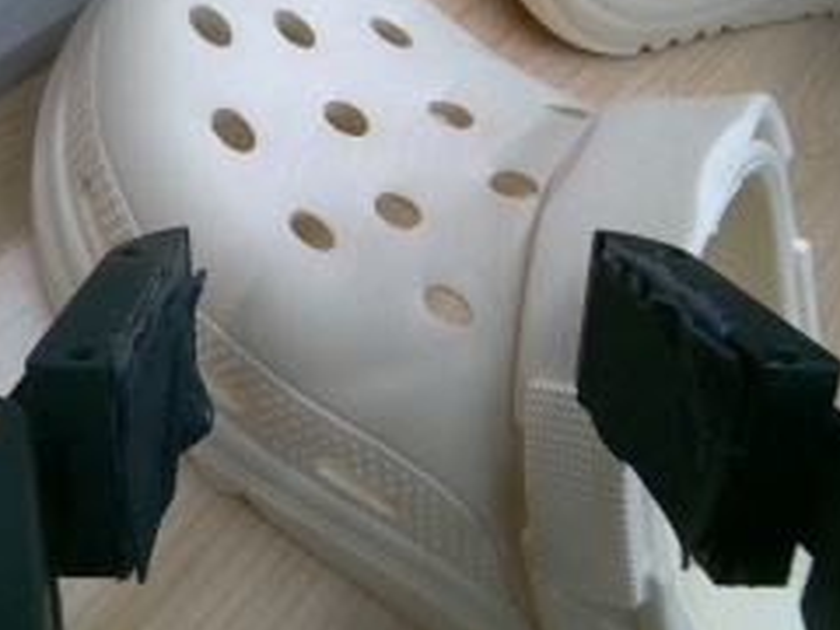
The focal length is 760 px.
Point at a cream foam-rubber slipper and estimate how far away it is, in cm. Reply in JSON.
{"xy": [281, 113], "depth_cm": 14.6}
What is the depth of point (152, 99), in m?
0.144
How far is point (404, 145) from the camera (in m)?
0.147
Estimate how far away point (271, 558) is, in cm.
17.7
